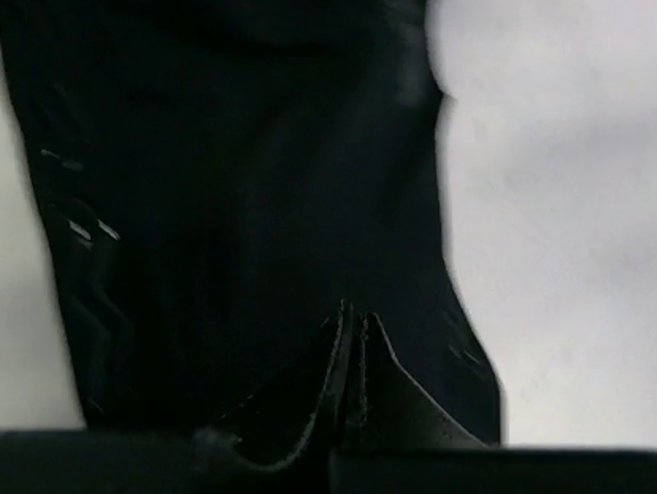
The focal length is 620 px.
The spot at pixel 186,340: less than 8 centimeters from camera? no
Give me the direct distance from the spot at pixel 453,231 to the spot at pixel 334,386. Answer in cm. It comes to 16.7 centimeters.
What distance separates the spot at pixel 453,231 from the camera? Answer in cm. Depth: 25.3 centimeters.
